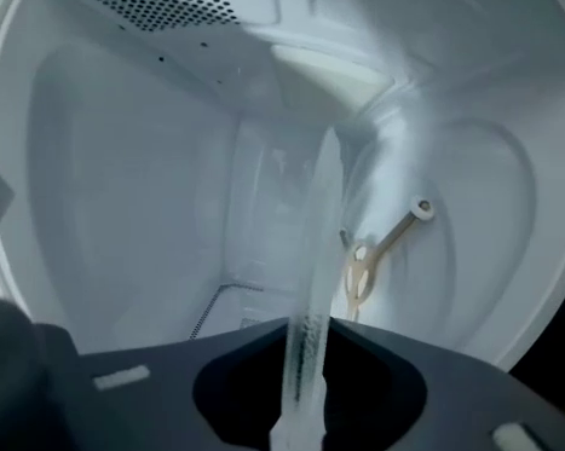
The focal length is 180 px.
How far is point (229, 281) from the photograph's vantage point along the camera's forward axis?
1.220ft

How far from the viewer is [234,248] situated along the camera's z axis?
0.37 meters

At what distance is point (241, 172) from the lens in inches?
13.23

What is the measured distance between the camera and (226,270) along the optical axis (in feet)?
1.23

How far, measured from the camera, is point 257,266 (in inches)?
14.38

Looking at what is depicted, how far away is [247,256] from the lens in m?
0.36
